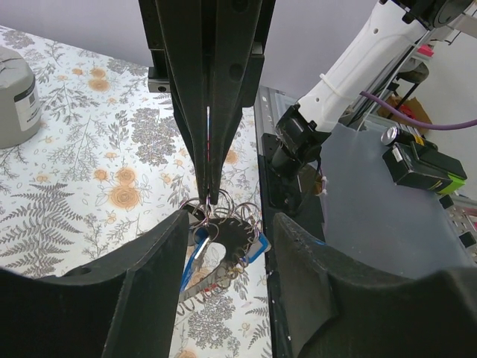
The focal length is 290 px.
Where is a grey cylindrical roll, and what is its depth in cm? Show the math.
Pixel: (20, 107)
Endpoints: (20, 55), (20, 143)
Size in pixels = 143 − 55 = 88 px
Real size ≈ 13.0 cm
Distance from the camera = focal length × real size ÷ size in pixels = 290 × 13.0 ÷ 88 = 42.8 cm
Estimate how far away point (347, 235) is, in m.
0.567
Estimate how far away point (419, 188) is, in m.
0.739
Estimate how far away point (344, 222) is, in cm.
58.5
